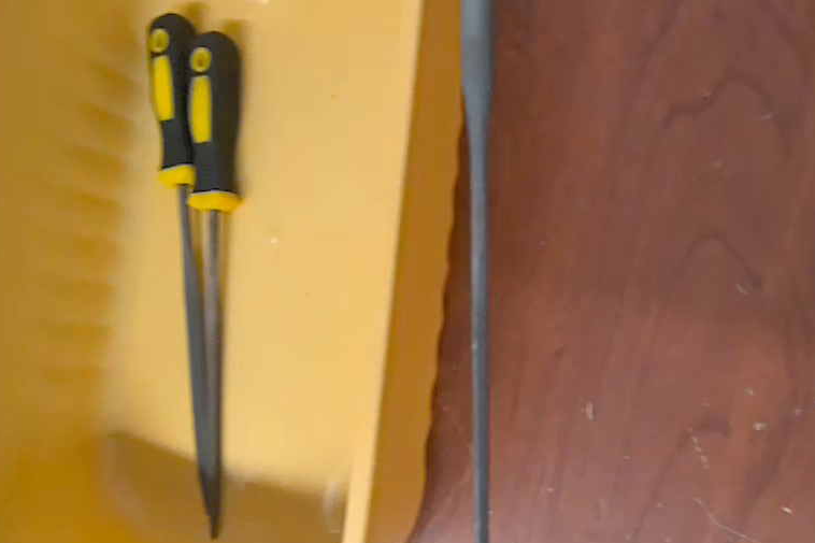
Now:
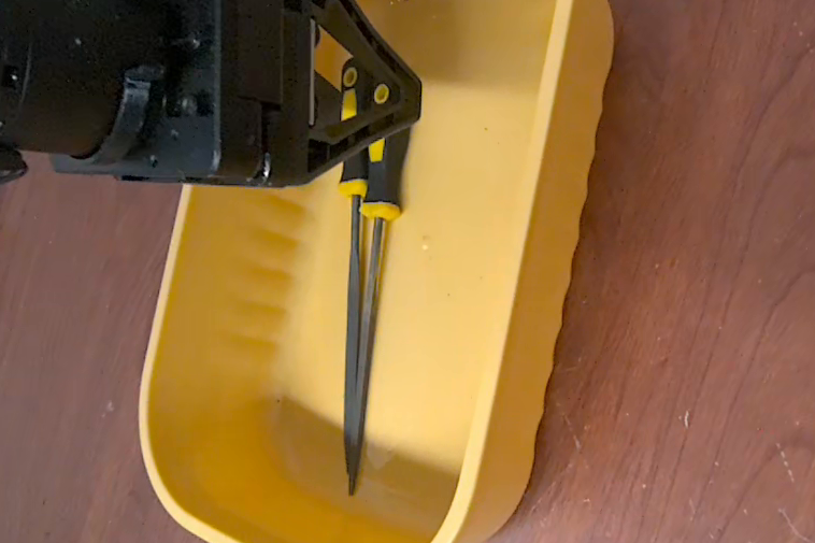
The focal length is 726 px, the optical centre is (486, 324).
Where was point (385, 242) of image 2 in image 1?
[224, 238]
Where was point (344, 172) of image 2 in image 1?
[164, 157]
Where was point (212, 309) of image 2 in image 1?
[7, 340]
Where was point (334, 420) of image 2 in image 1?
[185, 453]
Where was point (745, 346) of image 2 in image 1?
[646, 326]
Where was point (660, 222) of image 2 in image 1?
[542, 194]
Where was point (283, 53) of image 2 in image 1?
moved
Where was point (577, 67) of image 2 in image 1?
[437, 19]
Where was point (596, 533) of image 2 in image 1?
out of view
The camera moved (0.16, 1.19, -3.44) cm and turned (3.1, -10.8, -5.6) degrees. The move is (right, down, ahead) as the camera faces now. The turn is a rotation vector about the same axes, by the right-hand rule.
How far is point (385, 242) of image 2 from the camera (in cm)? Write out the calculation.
Same point in image 1: (224, 238)
Lens distortion: small
With the camera's turn undone = (224, 238) rotated by (-3.1, 10.8, 5.6) degrees = (378, 263)
Shift in y = 263 - 242 = 21 px
Pixels from centre = 263 - 324 = -61 px
Depth = (focal length * move down - pixels from centre * move ahead) / shift = (726 * 1.19 - (-61) * (-3.44)) / 21 = (863.94 - 209.84) / 21 = 654.1 / 21 = 31.1 cm
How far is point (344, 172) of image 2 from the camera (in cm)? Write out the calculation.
Same point in image 1: (164, 157)
Lens distortion: small, but non-square pixels can throw off triangulation
Depth by eye ~ 32.4 cm
